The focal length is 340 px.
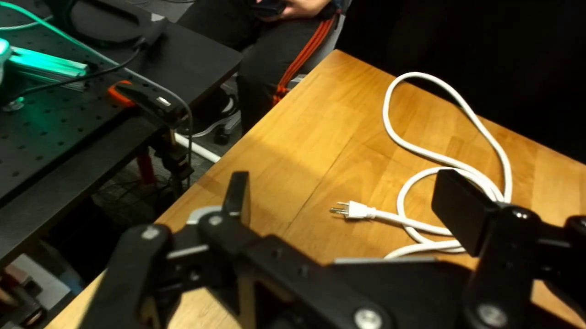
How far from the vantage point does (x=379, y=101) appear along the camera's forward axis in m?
0.64

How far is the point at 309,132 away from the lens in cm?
56.0

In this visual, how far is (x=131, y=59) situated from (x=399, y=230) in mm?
448

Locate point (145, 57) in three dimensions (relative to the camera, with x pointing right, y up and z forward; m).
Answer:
(-0.219, 0.160, 0.495)

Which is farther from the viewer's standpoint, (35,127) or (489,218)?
(35,127)

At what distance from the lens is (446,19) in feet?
1.91

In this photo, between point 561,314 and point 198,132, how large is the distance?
1376mm

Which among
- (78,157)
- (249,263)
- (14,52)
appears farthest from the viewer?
(14,52)

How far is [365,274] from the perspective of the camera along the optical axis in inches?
3.43

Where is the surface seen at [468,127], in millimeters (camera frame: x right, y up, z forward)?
(329, 73, 636)

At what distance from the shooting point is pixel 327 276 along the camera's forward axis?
3.05 inches

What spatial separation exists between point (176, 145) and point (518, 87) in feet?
1.92

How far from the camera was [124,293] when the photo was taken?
80mm

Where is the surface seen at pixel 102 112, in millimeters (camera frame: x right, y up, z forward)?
(-229, 65, 401)

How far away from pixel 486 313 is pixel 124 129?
0.42 m

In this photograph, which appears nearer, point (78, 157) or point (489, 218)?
point (489, 218)

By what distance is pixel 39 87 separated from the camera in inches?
15.54

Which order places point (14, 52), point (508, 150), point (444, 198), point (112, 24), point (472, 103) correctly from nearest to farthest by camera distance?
point (444, 198)
point (14, 52)
point (112, 24)
point (508, 150)
point (472, 103)

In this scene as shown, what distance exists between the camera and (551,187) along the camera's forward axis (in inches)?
22.75

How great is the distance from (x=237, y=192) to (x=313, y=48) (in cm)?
68.9

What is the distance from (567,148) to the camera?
0.63 meters

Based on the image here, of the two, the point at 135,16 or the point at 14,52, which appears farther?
the point at 135,16

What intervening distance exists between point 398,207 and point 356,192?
0.06 metres
